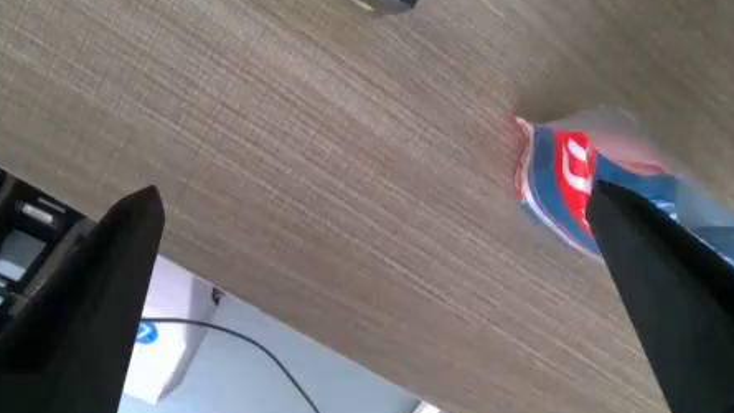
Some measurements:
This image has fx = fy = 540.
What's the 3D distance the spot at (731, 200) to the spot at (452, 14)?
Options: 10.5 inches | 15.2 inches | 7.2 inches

7.2 inches

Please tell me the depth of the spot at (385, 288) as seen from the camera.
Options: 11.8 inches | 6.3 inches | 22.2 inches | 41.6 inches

11.8 inches

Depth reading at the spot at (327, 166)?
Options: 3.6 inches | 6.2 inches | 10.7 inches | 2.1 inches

10.7 inches

